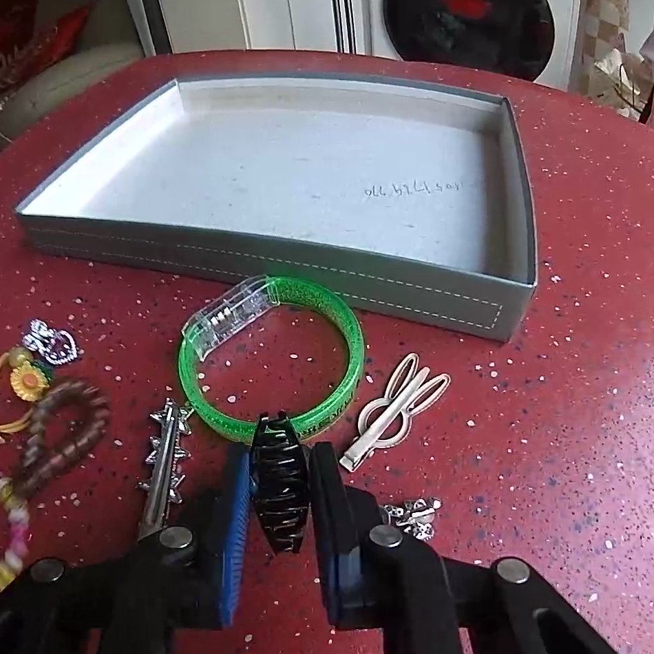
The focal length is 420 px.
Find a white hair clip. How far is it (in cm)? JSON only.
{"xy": [392, 411], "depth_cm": 15.7}
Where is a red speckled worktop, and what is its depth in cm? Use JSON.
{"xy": [598, 363], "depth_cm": 15.3}
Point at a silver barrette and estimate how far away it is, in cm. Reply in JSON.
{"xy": [164, 466], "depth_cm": 14.9}
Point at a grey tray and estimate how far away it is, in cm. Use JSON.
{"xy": [219, 252], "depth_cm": 18.8}
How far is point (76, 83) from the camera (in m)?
0.890
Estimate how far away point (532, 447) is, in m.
0.139
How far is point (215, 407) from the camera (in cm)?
17.0
